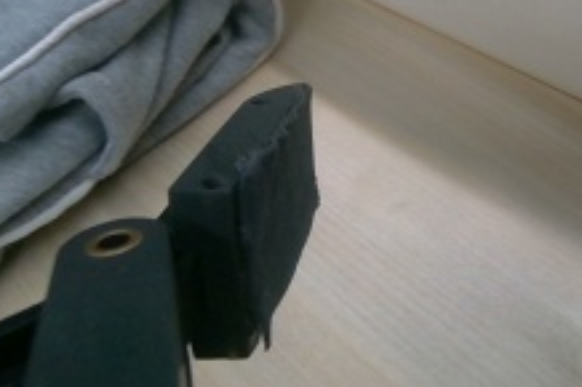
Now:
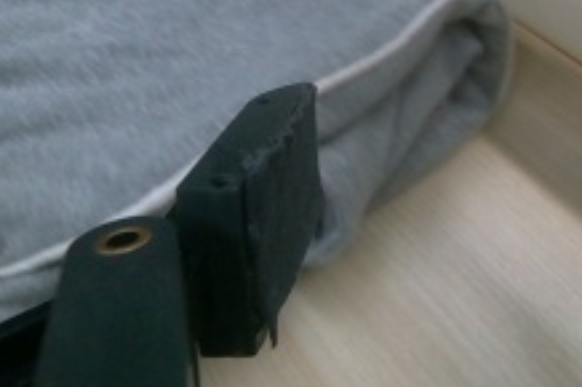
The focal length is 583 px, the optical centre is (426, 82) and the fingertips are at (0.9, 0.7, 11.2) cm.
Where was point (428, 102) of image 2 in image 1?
[201, 34]
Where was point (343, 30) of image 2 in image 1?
out of view
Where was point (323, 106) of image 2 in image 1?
[81, 37]
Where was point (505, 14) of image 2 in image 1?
out of view
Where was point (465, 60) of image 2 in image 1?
out of view
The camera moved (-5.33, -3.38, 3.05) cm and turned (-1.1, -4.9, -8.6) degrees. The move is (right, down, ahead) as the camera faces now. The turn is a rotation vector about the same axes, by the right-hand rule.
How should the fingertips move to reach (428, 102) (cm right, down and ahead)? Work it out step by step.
Match in image 1: (201, 34)
Lens distortion: small
Corrected for the turn = (201, 34) rotated by (1.1, 4.9, 8.6) degrees = (266, -4)
Disparity in x = 266 - 428 = -162 px
Pixels from centre = 266 - 426 = -160 px
Depth = (focal length × move right - pixels from centre × move ahead) / disparity = (583 × (-5.33) - (-160) × 3.05) / (-162) = (-3107.39 - (-488)) / (-162) = -2619.39 / (-162) = 16.2 cm
Right of the camera = (x - centre x) × depth / focal length = (428 - 426) × 16.2 / 583 = 0.1 cm
Down from the camera = (y - centre y) × depth / focal length = (102 - 82) × 16.2 / 583 = 0.6 cm
From the fingertips = (right, down, depth) - fingertips = (0.1, 0.6, 16.2) - (0.9, 0.7, 11.2) = (-0.8, -0.1, 5.0) cm
Would the fingertips close on that exact spot? no
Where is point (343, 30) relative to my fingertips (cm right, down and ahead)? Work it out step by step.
Match in image 1: out of view, so can't triangulate
Estimated depth ≈ 14.4 cm
Right of the camera = (x - centre x) × depth / focal length = (343 - 426) × 14.4 / 583 = -2.1 cm
Down from the camera = (y - centre y) × depth / focal length = (30 - 82) × 14.4 / 583 = -1.3 cm
From the fingertips = (right, down, depth) - fingertips = (-2.1, -1.3, 14.4) - (0.9, 0.7, 11.2) = (-3.0, -2.0, 3.2) cm
Would the fingertips close on that exact spot? no
